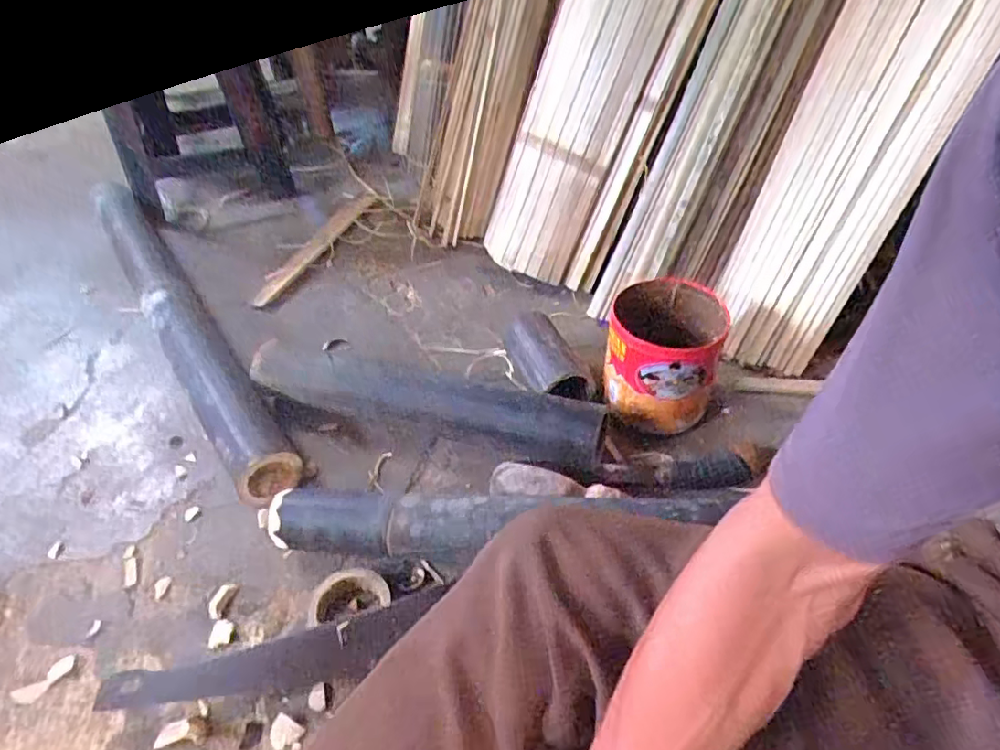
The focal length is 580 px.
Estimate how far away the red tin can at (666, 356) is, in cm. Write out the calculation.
Edges: (666, 277), (666, 435)
True size: about 21.4 cm
Size in the image = 435 - 277 = 158 px
Distance = focal length * true size / size in the image = 580 * 21.4 / 158 = 78.6 cm
